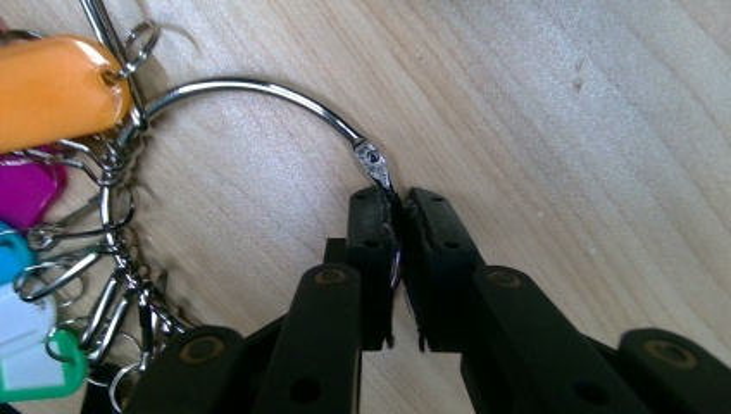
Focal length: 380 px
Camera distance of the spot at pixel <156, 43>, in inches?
3.9 inches or so.
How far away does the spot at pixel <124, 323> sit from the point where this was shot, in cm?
Roughly 12.6 centimetres from the viewpoint.
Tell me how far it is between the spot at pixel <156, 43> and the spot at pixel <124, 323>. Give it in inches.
Somewhere around 3.6 inches.
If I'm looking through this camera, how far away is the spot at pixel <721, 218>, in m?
The camera is 0.109 metres from the spot at pixel <721, 218>.
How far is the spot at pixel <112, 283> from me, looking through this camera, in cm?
It's 11.8 centimetres away.
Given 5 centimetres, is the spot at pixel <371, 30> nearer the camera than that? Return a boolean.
False
